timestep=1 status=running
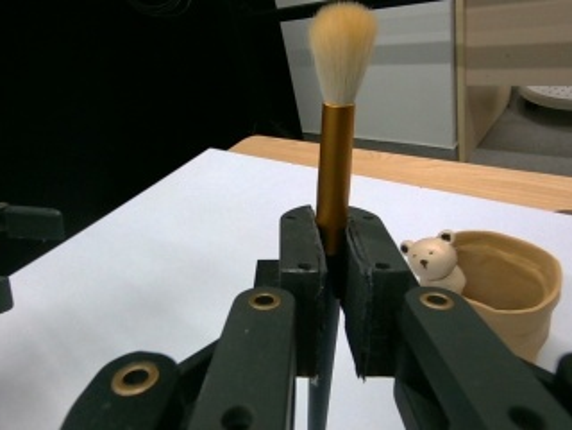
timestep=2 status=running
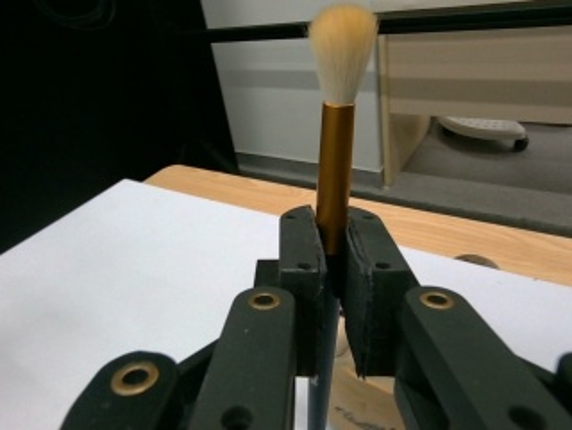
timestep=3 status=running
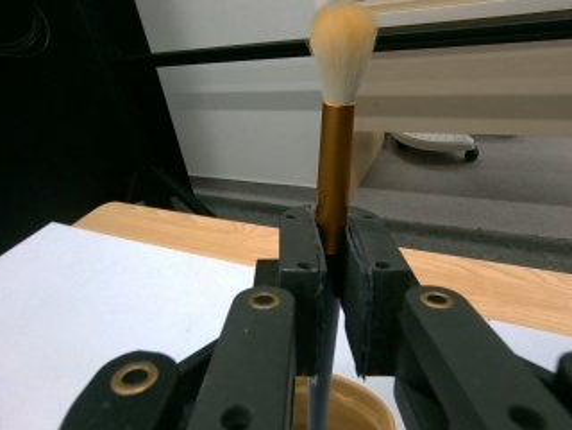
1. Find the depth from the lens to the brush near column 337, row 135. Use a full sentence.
Along the camera's viewing axis, the brush near column 337, row 135 is 8.9 centimetres out.
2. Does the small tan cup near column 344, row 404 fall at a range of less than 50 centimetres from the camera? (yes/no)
yes
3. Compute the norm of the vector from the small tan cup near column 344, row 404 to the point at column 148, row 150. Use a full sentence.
The real-world distance between the small tan cup near column 344, row 404 and the point at column 148, row 150 is approximately 150.3 centimetres.
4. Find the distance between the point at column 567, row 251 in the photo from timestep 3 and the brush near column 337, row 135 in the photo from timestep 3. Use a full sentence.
Measured in 3D, the distance from the point at column 567, row 251 in the photo from timestep 3 to the brush near column 337, row 135 in the photo from timestep 3 is 143.1 centimetres.
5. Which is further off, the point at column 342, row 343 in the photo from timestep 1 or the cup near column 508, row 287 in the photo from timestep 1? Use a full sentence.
When the point at column 342, row 343 in the photo from timestep 1 and the cup near column 508, row 287 in the photo from timestep 1 are compared by camera distance, the farther is the point at column 342, row 343 in the photo from timestep 1.
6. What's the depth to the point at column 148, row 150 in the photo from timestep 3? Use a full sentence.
The camera sees the point at column 148, row 150 in the photo from timestep 3 at a depth of 155.8 centimetres.
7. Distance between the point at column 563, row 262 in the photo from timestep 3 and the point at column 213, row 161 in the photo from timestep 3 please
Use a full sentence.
From the point at column 563, row 262 in the photo from timestep 3 to the point at column 213, row 161 in the photo from timestep 3 it is 139.6 centimetres.
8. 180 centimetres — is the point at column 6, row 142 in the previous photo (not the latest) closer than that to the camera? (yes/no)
yes
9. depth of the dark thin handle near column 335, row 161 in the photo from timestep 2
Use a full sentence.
The camera is separated from the dark thin handle near column 335, row 161 in the photo from timestep 2 by 9.1 centimetres.
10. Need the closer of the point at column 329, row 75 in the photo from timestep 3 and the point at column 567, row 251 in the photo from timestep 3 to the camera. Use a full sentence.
Of the point at column 329, row 75 in the photo from timestep 3 and the point at column 567, row 251 in the photo from timestep 3, the one in front from the camera's view is the point at column 329, row 75 in the photo from timestep 3.
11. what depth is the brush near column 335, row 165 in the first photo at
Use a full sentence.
The camera's distance to the brush near column 335, row 165 in the first photo comes out to 9.2 centimetres.
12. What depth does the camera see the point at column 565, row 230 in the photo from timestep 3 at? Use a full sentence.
In camera coordinates, the point at column 565, row 230 in the photo from timestep 3 has a depth of 128.7 centimetres.
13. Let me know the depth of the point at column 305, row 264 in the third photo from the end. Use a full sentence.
The camera is separated from the point at column 305, row 264 in the third photo from the end by 8.1 centimetres.
